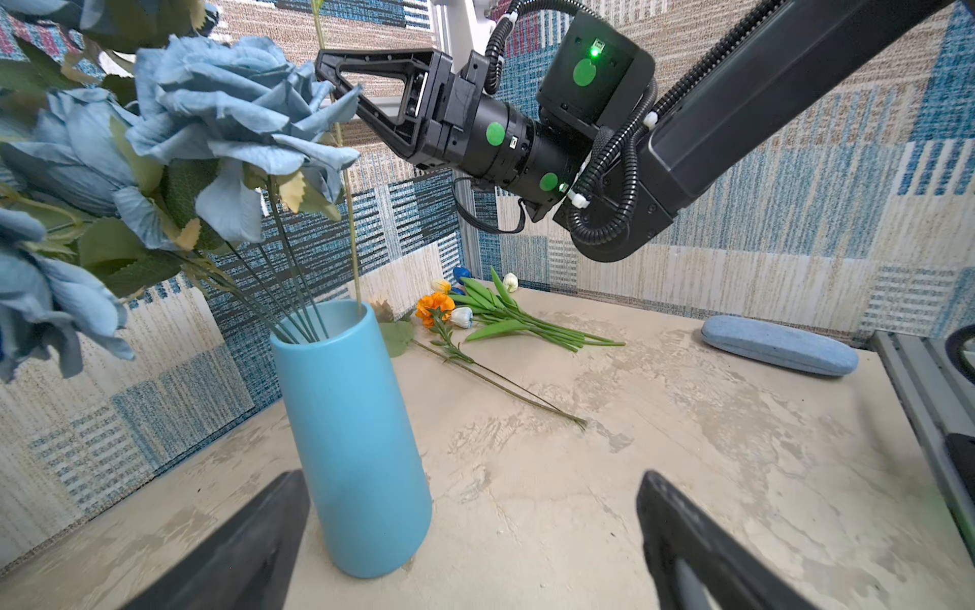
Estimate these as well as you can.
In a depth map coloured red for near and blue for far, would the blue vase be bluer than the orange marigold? no
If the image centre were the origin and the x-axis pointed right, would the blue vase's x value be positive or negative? negative
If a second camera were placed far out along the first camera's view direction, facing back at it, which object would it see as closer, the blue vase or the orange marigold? the orange marigold
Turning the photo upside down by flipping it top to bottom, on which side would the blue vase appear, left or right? left
